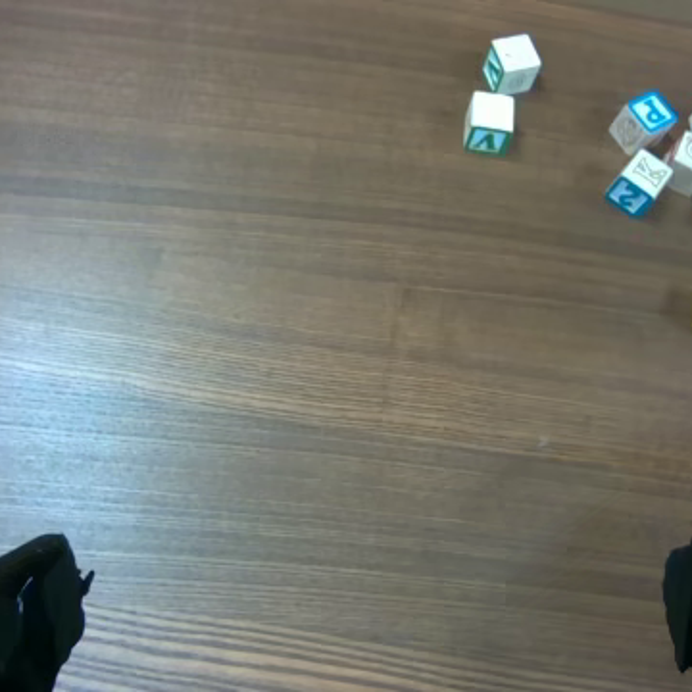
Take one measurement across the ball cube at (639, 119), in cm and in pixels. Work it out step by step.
Actual size ~ 3.6 cm
Edges: (626, 106), (660, 140)
Apparent size = sqrt((660 - 626)**2 + (140 - 106)**2) = 48 px
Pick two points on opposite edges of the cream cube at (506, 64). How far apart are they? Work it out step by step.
Actual size ~ 4.1 cm
Edges: (485, 64), (541, 64)
Apparent size = 541 - 485 = 56 px
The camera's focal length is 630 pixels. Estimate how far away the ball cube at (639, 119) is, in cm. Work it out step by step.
Distance from the camera = focal length * actual size / apparent size = 630 * 3.6 / 48 = 47.2 cm
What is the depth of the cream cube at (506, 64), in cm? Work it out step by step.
Distance from the camera = focal length * actual size / apparent size = 630 * 4.1 / 56 = 46.1 cm
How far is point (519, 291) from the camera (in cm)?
43.5
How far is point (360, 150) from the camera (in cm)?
45.9
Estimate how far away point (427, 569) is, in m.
0.37
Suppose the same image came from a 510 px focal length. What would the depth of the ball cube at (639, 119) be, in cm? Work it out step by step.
Distance from the camera = focal length * actual size / apparent size = 510 * 3.6 / 48 = 38.2 cm
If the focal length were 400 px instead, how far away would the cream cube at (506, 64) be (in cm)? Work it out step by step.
Distance from the camera = focal length * actual size / apparent size = 400 * 4.1 / 56 = 29.3 cm
